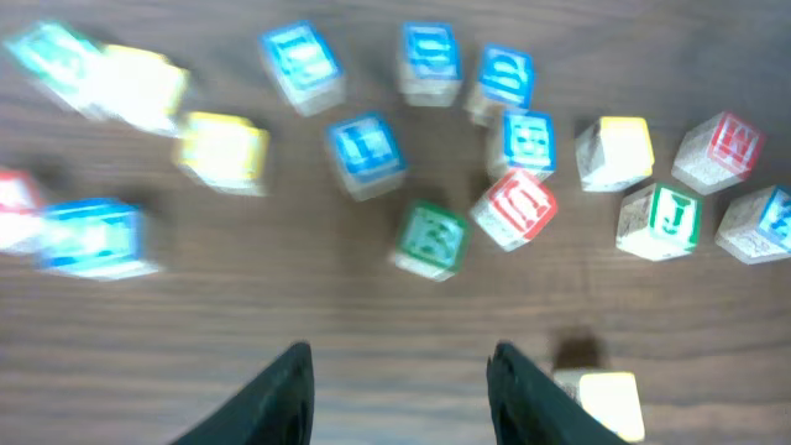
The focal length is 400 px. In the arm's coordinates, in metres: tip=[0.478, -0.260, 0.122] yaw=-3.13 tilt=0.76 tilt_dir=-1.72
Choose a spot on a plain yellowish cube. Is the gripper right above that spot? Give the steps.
Plain yellowish cube: at (608, 404)
Spot straight below the gripper: (360, 353)
Error right in the picture ≈ 0.120 m
Error up in the picture ≈ -0.023 m
Picture right, in the arm's axes = (cos(yaw), sin(yaw)) = (cos(-3.13), sin(-3.13)) = (-1.000, -0.012)
Picture up, in the arm's axes = (-sin(yaw), cos(yaw)) = (0.012, -1.000)
Move = error right * picture right + error up * picture up = 0.120 * (-1.000, -0.012) + (-0.023) * (0.012, -1.000) = (-0.120, 0.022) m
New position = tip + move = (0.478, -0.260) + (-0.120, 0.022) = (0.358, -0.238) m
Length of the move = sqrt((-0.120)^2 + 0.022^2) = 0.122 m
Lined up (within 0.02 m)? 0.122 >= 0.02, so no
